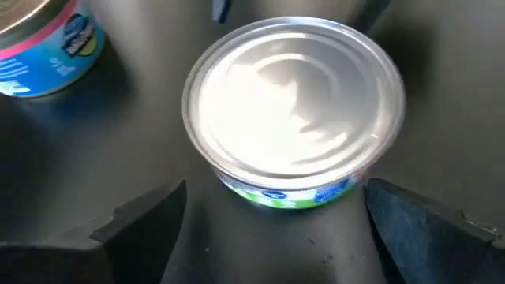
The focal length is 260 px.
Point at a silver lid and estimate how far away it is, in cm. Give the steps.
Position in the image: (293, 99)
Opposite edges: (182, 103), (403, 103)
Size in pixels = 403 − 182 = 221 px
Real size ≈ 7.9 cm
Distance = focal length × real size / size in pixels = 260 × 7.9 / 221 = 9.3 cm
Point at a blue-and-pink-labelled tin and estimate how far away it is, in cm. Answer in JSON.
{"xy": [51, 32], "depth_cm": 14.2}
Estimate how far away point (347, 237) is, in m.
0.101
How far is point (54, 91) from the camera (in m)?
0.162
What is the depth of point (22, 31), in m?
0.132
